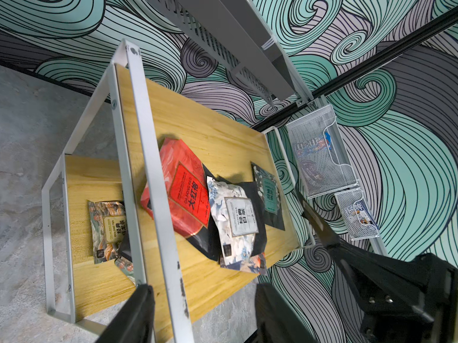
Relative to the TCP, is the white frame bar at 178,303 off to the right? no
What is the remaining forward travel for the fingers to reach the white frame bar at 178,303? ~0.3 inches
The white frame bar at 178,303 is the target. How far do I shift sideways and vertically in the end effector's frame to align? left by 0.6 inches / down by 0.8 inches
